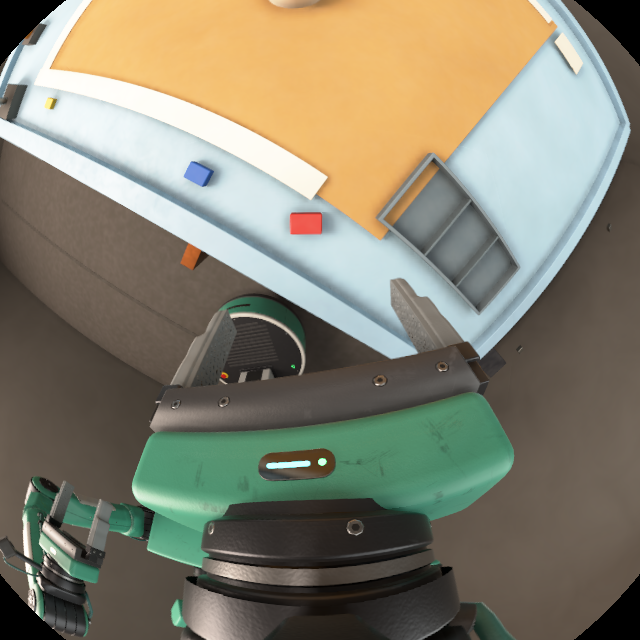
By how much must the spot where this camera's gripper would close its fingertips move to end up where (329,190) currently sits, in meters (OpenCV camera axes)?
(0.025, -0.231, 0.250)

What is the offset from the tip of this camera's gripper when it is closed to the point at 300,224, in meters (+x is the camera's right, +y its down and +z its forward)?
(-0.029, -0.168, 0.269)

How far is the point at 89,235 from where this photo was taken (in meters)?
1.04

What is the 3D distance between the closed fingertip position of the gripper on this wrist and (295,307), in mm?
1265

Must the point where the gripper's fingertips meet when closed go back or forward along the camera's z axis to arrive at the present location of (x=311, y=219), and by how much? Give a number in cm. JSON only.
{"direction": "forward", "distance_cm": 26.4}

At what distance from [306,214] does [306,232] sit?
35 millimetres

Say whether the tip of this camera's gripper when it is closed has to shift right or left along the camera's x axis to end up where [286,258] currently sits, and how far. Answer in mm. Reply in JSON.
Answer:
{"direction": "left", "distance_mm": 62}

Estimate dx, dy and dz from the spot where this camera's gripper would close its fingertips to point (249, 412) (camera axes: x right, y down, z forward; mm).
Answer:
(-14, 37, -96)

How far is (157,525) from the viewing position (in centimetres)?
43.0

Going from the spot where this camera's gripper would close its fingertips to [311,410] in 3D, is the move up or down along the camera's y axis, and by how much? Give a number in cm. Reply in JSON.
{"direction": "down", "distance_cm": 3.5}

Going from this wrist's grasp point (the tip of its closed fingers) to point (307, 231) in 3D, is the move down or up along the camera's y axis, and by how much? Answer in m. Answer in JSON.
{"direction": "up", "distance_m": 0.157}

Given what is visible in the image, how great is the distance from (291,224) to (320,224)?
5.4cm

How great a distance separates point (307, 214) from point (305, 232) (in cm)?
3.5

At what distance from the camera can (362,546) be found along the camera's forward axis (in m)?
0.03

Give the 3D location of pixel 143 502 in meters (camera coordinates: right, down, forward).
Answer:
(-0.052, 0.054, 0.045)

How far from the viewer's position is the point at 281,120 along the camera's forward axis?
0.34 metres

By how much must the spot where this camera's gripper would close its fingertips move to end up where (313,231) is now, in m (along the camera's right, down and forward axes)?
(-0.005, -0.157, 0.277)

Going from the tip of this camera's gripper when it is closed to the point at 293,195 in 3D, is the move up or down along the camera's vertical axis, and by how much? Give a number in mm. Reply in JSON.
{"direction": "up", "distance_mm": 228}

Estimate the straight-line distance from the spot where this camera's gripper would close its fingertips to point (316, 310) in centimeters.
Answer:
36.8

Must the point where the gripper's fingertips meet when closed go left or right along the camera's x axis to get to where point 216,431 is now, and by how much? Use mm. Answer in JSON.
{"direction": "left", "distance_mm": 25}
